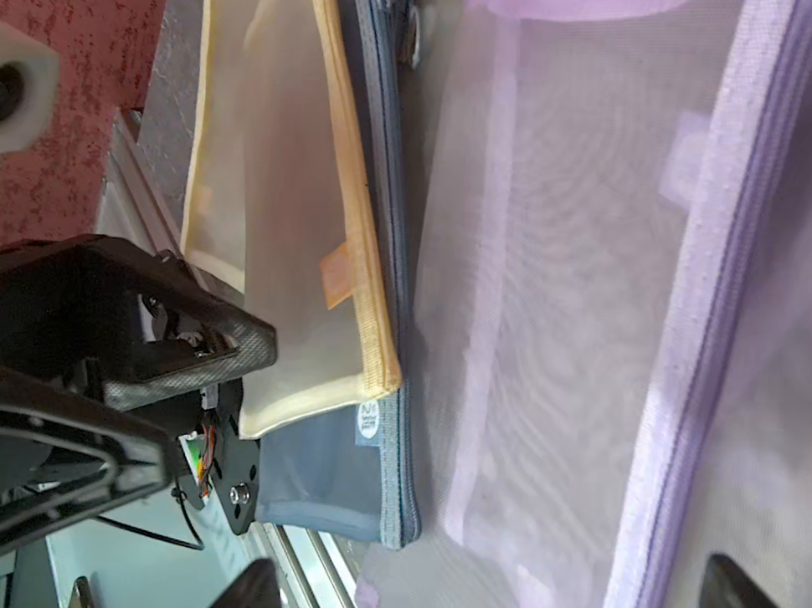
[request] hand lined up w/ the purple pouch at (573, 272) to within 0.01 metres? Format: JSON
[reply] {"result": false}
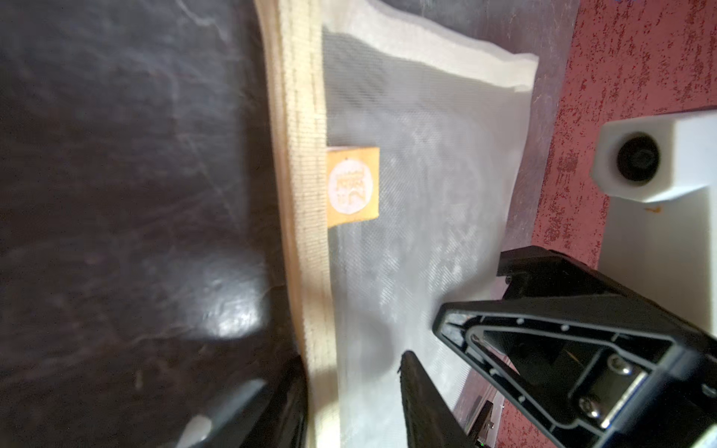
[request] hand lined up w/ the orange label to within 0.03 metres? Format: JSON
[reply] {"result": false}
